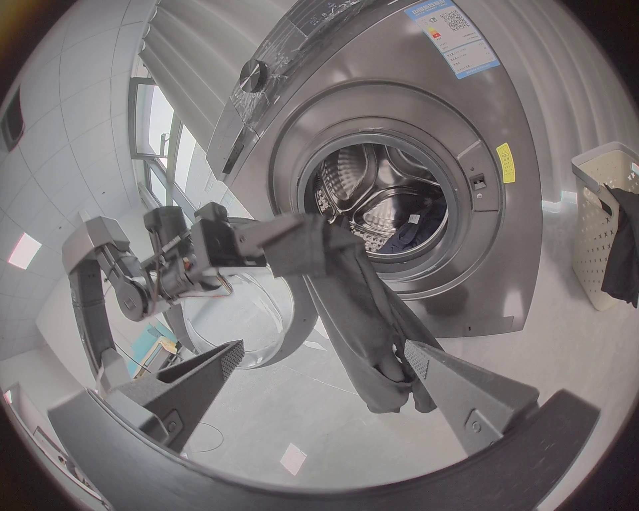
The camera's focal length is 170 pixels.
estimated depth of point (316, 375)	0.621 metres.
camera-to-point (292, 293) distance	0.441 metres.
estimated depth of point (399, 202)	0.547 metres.
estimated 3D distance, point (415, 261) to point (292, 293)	0.312 metres.
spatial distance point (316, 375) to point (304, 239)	0.671 metres.
